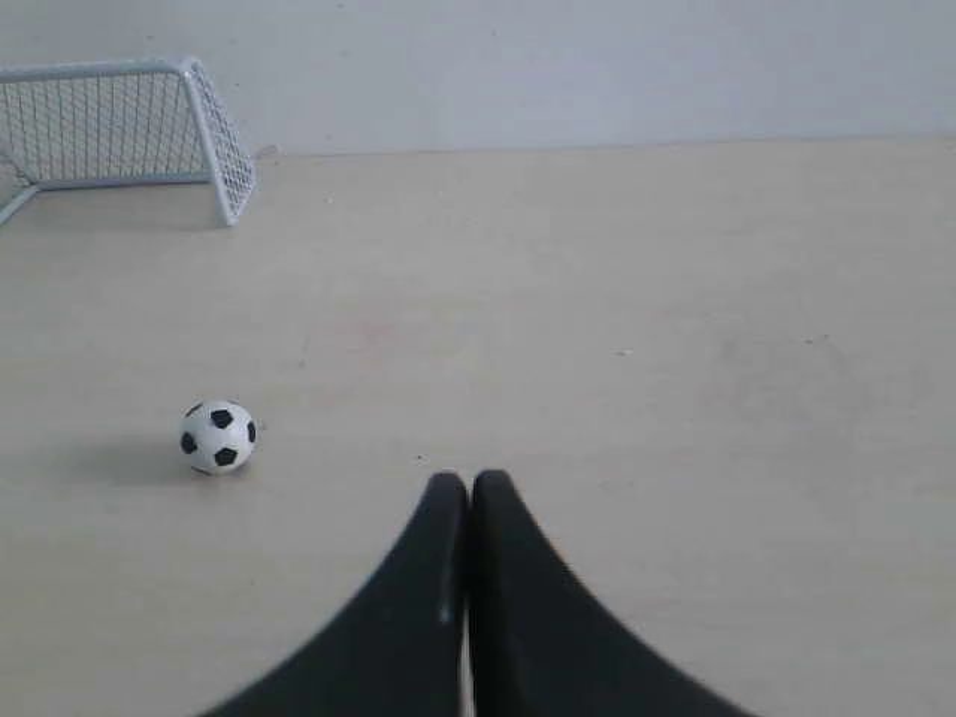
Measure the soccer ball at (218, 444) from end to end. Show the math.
Physical size: about 3.4 cm
Edges: (218, 401), (218, 474)
Apparent size = 474 - 401 = 73 px
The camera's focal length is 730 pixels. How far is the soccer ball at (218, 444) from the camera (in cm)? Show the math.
Depth = focal length * physical size / apparent size = 730 * 3.4 / 73 = 34.0 cm
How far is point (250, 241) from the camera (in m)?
0.557
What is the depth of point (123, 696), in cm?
27.6
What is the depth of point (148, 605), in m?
0.307
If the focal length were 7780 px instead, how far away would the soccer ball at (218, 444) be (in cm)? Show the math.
Depth = focal length * physical size / apparent size = 7780 * 3.4 / 73 = 362.4 cm
